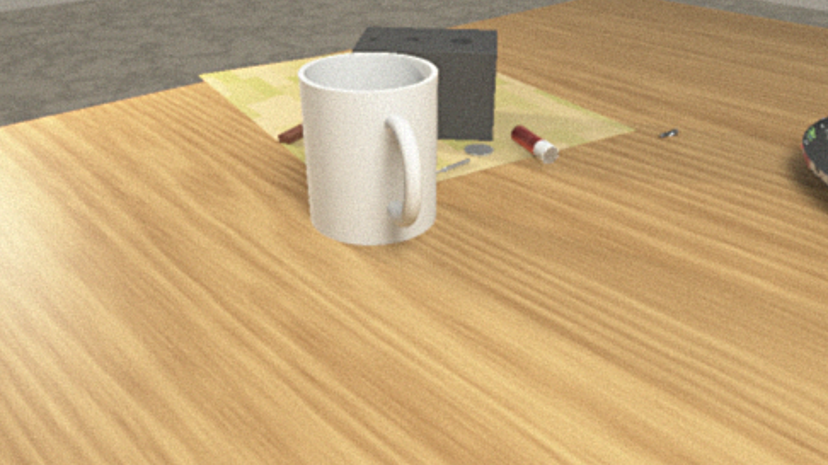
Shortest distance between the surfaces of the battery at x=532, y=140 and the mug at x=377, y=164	107 mm
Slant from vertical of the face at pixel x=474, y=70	0°
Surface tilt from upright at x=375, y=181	0°
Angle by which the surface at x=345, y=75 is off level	90°
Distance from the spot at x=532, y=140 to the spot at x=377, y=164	185 mm
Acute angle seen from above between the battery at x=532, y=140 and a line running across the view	68°
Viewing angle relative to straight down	61°
